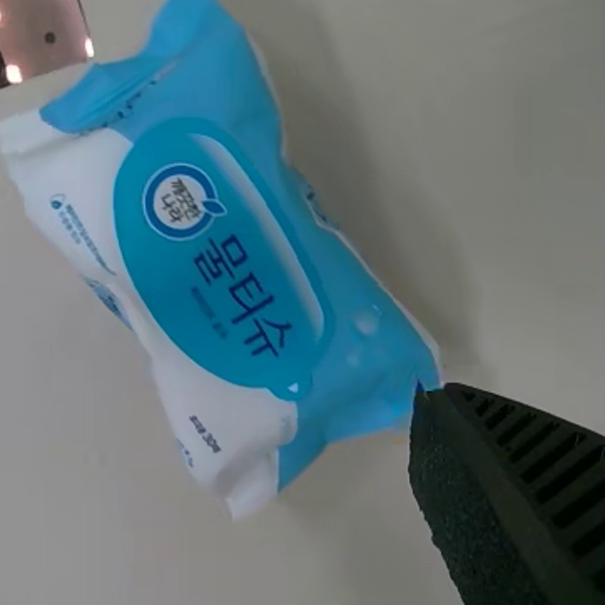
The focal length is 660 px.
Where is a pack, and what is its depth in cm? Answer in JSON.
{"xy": [233, 289], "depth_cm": 18.1}
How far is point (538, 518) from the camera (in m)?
0.079
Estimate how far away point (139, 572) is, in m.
0.257
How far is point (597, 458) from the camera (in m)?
0.088
